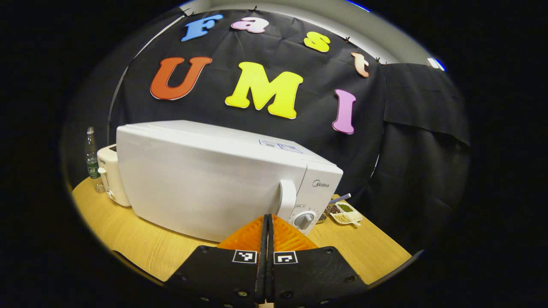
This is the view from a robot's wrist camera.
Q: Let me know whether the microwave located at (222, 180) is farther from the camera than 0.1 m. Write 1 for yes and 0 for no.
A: 1
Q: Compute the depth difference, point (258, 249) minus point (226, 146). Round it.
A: -0.07 m
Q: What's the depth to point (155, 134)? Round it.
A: 0.12 m
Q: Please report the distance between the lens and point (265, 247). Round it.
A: 0.07 m
